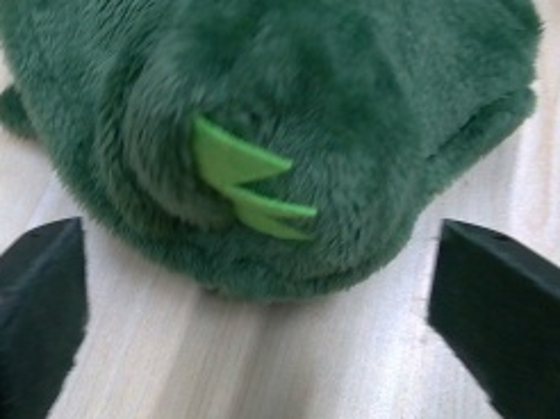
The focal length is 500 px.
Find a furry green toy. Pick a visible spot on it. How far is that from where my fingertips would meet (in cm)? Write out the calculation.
Where the fingertips would meet: pixel (258, 251), depth ≈ 11.4 cm
Furry green toy: pixel (265, 87), depth ≈ 10.4 cm
Ahead = object depth - fingertip depth = 10.4 - 11.4 = -1.0 cm
Right of the fingertips ≈ 0.1 cm
Down from the fingertips ≈ -3.5 cm
Total distance = sqrt(ahead^2 + right^2 + down^2) = sqrt((-1.0)^2 + 0.1^2 + (-3.5)^2) = 3.6 cm
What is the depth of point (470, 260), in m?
0.086
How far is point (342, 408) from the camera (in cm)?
14.0
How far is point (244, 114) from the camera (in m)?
0.105
